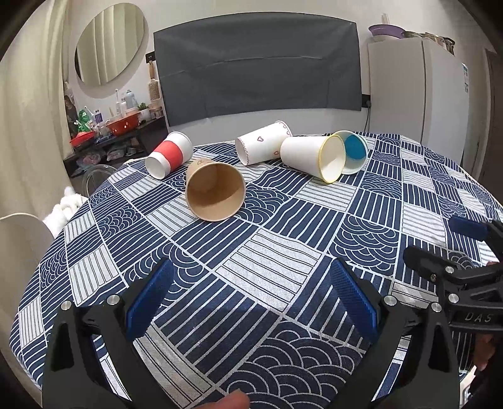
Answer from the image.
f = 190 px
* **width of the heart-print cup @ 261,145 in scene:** 0.058 meters
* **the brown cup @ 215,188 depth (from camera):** 0.275 meters
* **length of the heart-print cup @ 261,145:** 0.105 meters
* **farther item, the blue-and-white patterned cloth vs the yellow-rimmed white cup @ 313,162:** the yellow-rimmed white cup
